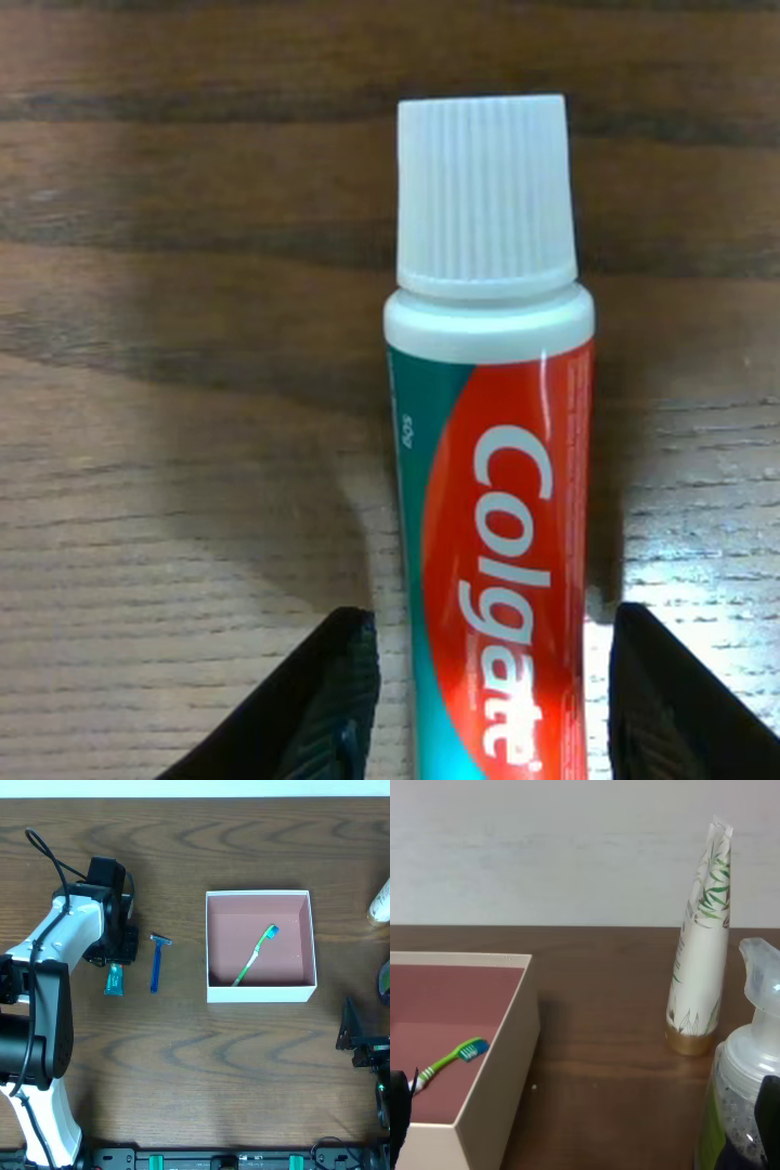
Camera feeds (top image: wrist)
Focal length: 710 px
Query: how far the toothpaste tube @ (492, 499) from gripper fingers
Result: 2.9 cm
